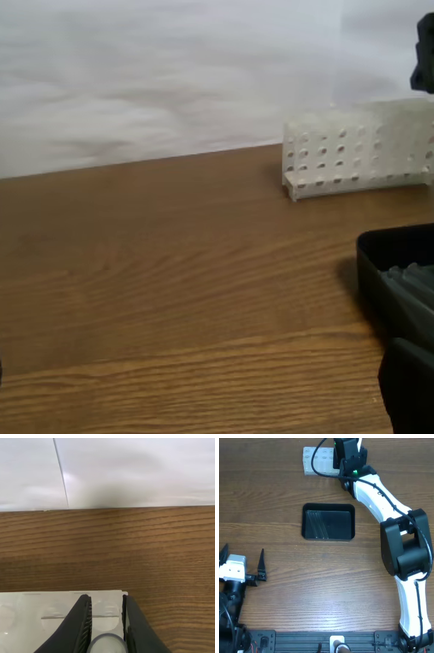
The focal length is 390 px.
Q1. I need the distance between the fingertips and the tray at [377, 271].
A1. 24.8 centimeters

